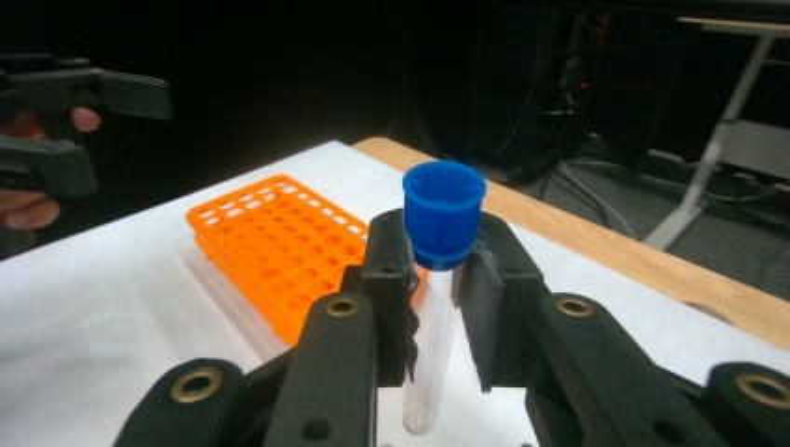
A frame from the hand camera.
In terms of distance to the camera, between the blue cap at 442,183 and the orange rack at 280,239 the larger belongs to the orange rack.
Side to side, the width of the blue cap at 442,183 is about 1.3 cm.
At full length, the blue cap at 442,183 measures close to 1.9 cm.
